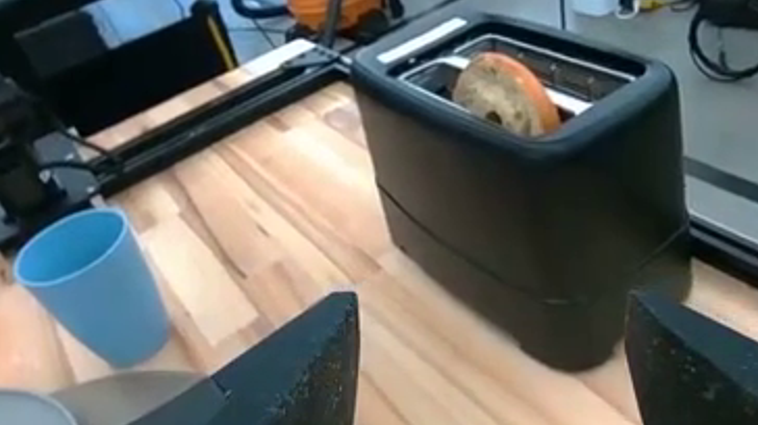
[request] Ignoring the half of the frame that the bagel is missing from, which half remains to look at, left or right? Format: JSON
[reply] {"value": "right"}
[request] Because of the black toaster, which side of the frame is the risky lane, right or left? Format: JSON
[reply] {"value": "right"}
